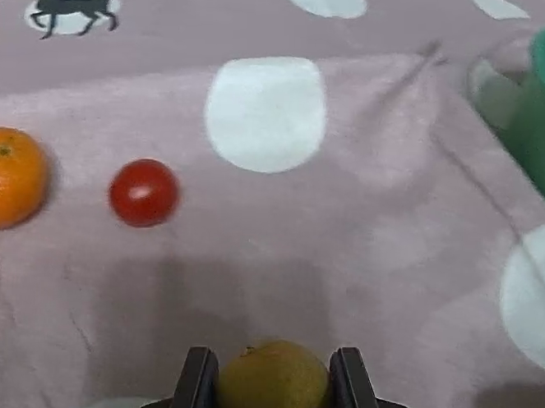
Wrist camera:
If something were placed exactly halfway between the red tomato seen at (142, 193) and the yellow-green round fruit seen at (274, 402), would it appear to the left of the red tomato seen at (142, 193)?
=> no
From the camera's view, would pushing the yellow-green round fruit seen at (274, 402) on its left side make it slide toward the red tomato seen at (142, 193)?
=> no
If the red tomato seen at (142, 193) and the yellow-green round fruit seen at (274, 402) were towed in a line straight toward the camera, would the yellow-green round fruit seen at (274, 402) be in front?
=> yes
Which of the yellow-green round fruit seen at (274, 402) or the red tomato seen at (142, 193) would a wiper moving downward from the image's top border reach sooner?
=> the red tomato
